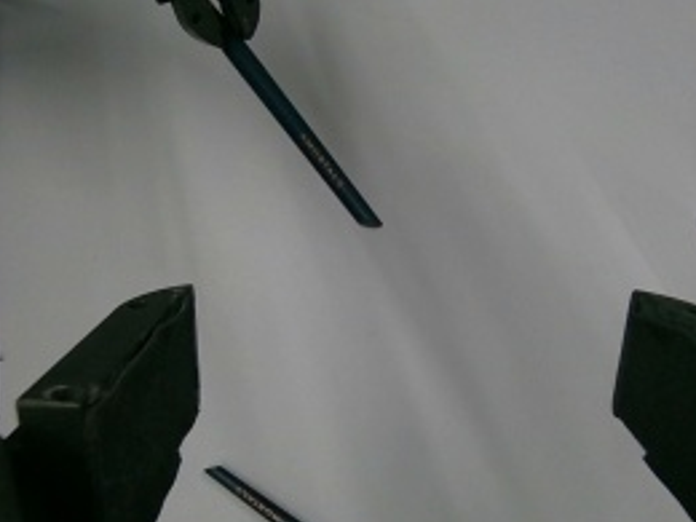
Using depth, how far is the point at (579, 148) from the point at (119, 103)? About 25.3 cm
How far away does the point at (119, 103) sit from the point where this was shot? About 32.7 cm
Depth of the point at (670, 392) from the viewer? About 8.5 cm
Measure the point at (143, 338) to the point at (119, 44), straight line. About 32.7 cm
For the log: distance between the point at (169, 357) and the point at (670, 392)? About 7.4 cm
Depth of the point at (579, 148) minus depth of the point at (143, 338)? About 23.0 cm
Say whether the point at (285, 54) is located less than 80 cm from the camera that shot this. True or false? True
